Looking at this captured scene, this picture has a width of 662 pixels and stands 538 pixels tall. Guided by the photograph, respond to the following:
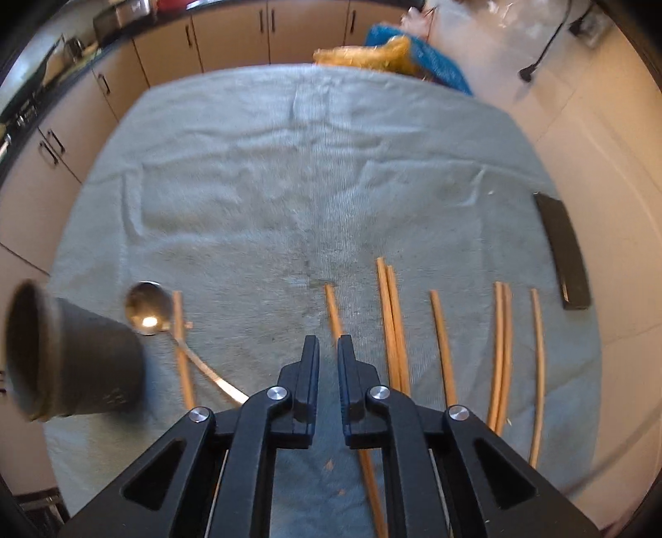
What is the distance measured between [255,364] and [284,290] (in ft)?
0.188

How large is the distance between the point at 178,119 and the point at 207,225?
0.197 m

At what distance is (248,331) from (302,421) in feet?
0.367

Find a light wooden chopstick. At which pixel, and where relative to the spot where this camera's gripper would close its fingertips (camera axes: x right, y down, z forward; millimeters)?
(182, 352), offset (-106, 20, 27)

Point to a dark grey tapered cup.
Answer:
(70, 356)

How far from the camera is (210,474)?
0.048 meters

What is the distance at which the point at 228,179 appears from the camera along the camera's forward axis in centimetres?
21.1

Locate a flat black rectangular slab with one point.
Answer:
(563, 253)

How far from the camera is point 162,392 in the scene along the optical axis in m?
0.145

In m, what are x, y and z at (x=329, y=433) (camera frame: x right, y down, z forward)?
(0.000, 0.106, 0.150)

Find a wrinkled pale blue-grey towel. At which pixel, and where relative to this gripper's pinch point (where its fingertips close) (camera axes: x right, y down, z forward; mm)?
(269, 174), offset (-54, -129, 86)

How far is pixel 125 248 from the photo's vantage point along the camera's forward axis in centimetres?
17.9

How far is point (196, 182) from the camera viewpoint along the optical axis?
8.19 inches

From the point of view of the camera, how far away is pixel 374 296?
186mm

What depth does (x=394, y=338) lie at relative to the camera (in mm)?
175

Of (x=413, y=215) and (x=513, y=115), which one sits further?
(x=513, y=115)

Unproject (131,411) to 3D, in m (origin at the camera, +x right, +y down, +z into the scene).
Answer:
(-0.156, 0.106, 0.134)

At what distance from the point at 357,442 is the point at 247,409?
35 millimetres

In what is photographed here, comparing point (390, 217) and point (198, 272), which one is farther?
point (390, 217)

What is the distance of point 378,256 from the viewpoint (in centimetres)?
19.7

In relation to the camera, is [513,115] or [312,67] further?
[513,115]
